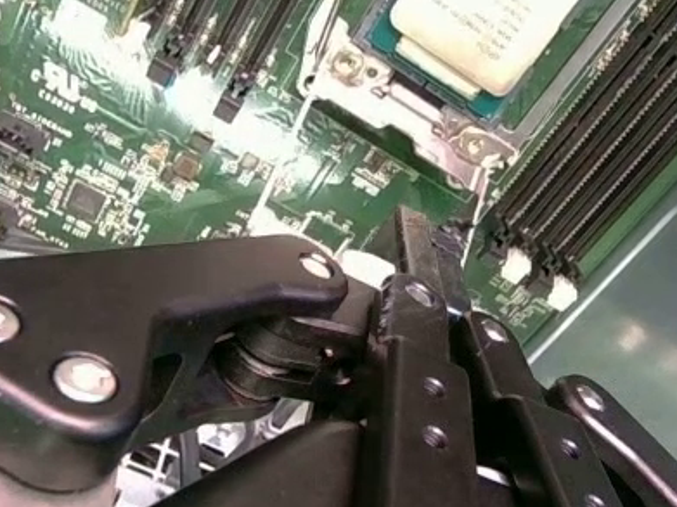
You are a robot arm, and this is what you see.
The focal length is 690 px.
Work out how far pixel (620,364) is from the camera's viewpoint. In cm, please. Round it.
21
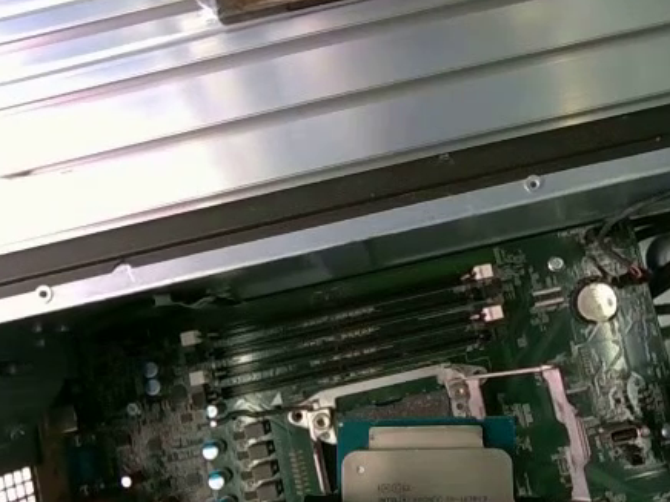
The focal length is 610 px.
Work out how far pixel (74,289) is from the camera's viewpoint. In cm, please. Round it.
17
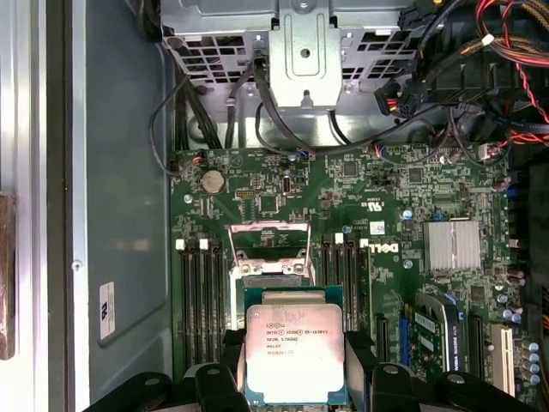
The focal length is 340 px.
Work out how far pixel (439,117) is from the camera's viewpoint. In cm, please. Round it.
30
